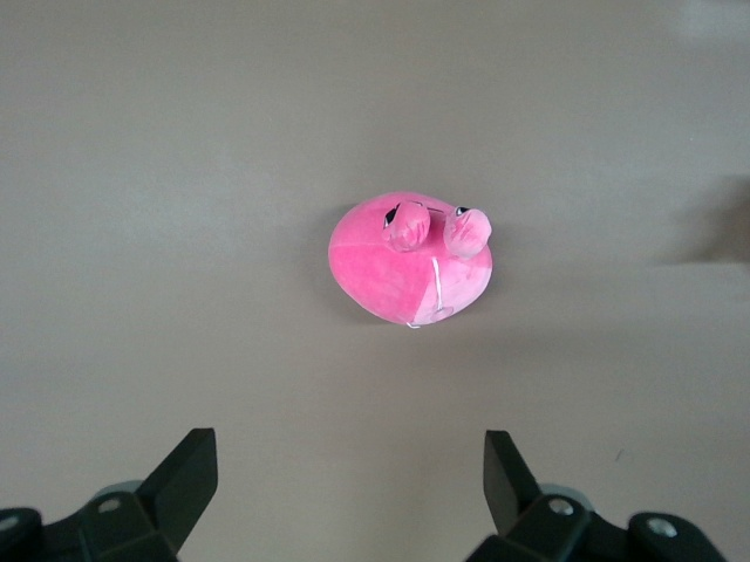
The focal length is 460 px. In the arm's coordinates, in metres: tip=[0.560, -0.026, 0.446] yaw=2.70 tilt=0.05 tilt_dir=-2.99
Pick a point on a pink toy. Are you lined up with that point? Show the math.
Pink toy: pixel (410, 256)
Where the gripper would land: (358, 312)
Gap right in the image ≈ 0.057 m
Gap up in the image ≈ 0.072 m
Image right, in the arm's axes = (cos(yaw), sin(yaw)) = (cos(2.70), sin(2.70)) = (-0.904, 0.427)
Image up, in the arm's axes = (-sin(yaw), cos(yaw)) = (-0.427, -0.904)
Move = gap right × image right + gap up × image up = 0.057 × (-0.904, 0.427) + 0.072 × (-0.427, -0.904) = (-0.082, -0.041) m
Goal = tip + move = (0.560, -0.026) + (-0.082, -0.041) = (0.478, -0.067) m
Distance to move = √((-0.082)² + (-0.041)²) = 0.092 m
Lined up (within 0.02 m)? 0.092 ≥ 0.02, so no
